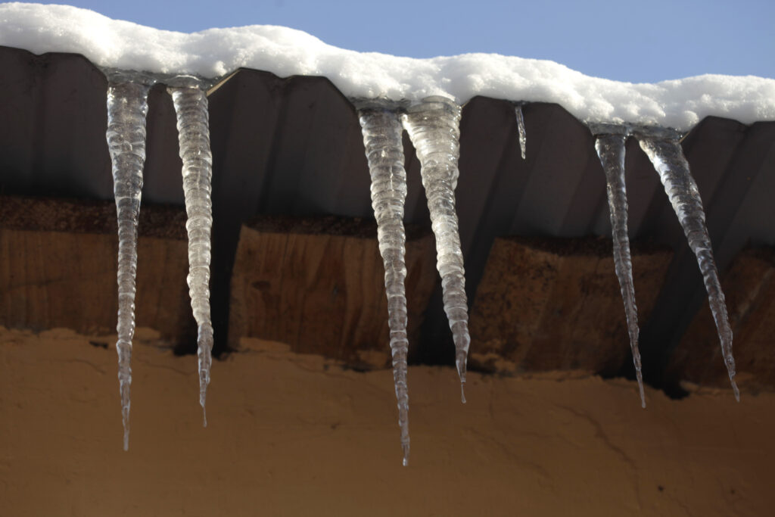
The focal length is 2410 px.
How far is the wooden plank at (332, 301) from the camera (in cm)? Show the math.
Endpoints: (229, 292), (433, 292)
Actual span ≈ 16.5 cm
Span in the image = 433 − 229 = 204 px
Depth = focal length × actual span ÷ span in the image = 2410 × 16.5 ÷ 204 = 194.9 cm
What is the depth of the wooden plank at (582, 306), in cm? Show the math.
Endpoints: (472, 303), (655, 303)
Actual span ≈ 15.0 cm
Span in the image = 655 − 472 = 183 px
Depth = focal length × actual span ÷ span in the image = 2410 × 15.0 ÷ 183 = 197.5 cm
